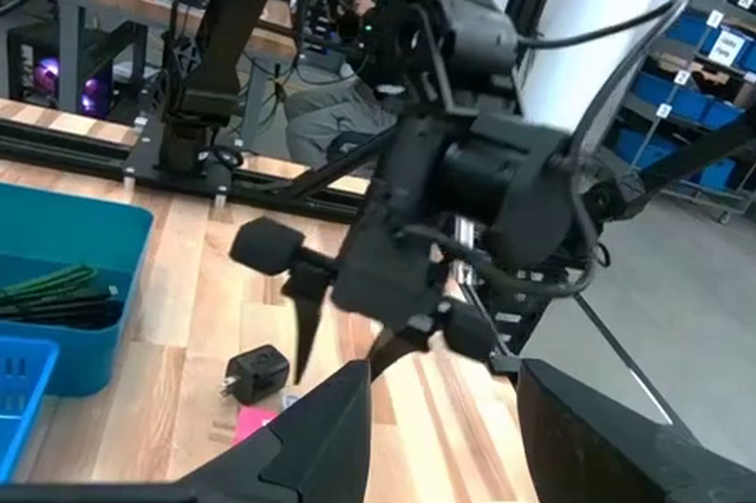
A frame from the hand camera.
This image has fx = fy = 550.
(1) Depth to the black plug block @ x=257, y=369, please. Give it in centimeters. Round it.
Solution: 42 cm.
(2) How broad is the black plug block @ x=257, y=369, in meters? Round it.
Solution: That'd be about 0.05 m.
